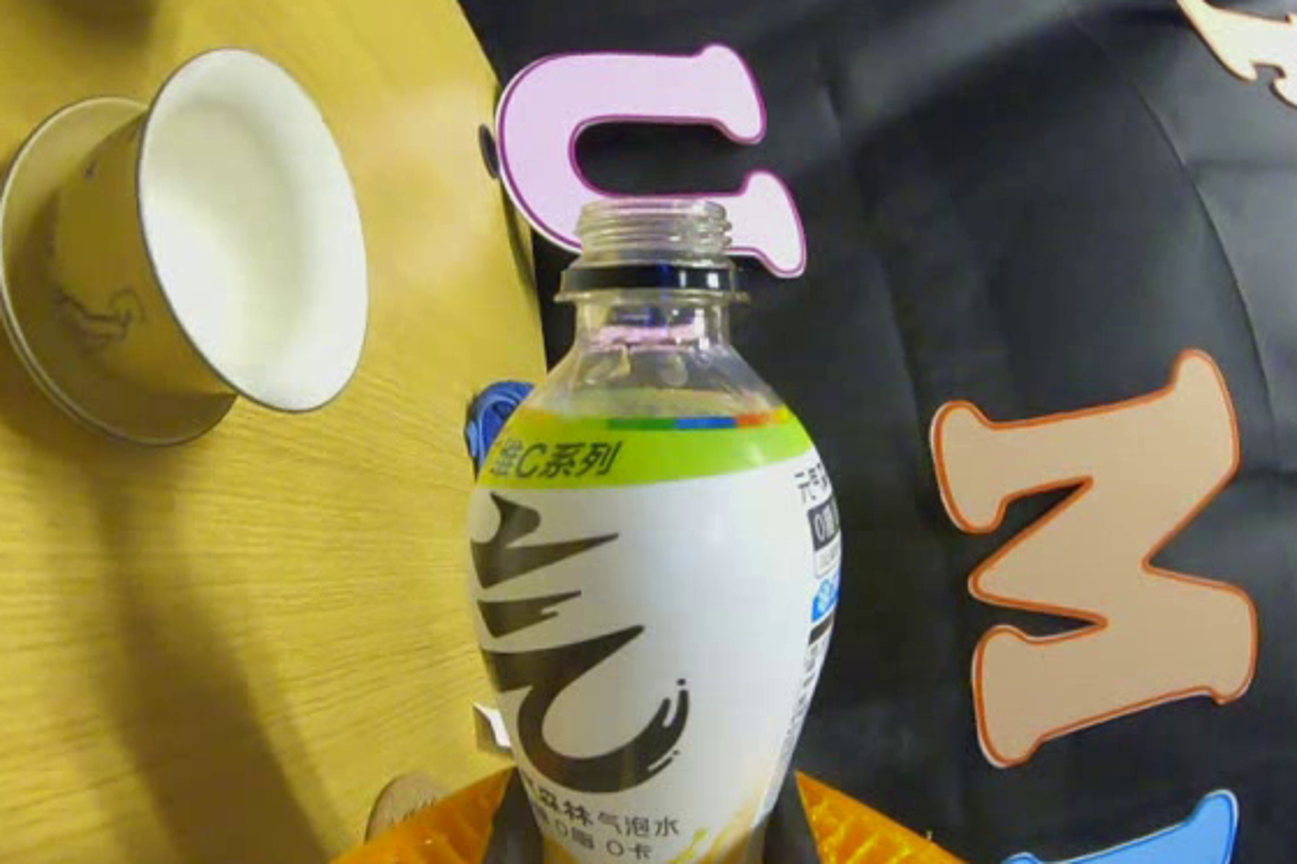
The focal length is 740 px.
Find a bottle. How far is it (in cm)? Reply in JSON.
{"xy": [649, 499], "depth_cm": 9.8}
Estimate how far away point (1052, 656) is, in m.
0.64
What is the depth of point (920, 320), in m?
0.71
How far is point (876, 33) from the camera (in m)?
0.73
